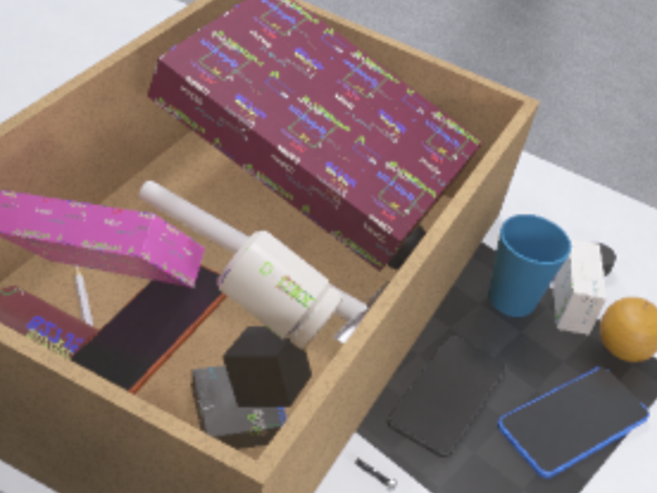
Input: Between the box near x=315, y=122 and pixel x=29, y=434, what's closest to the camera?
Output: Pixel x=29, y=434.
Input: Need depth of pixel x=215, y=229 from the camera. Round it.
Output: 41 in.
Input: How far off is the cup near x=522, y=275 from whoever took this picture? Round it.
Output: 38 in.
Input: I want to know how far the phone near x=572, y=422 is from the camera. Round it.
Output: 36 in.
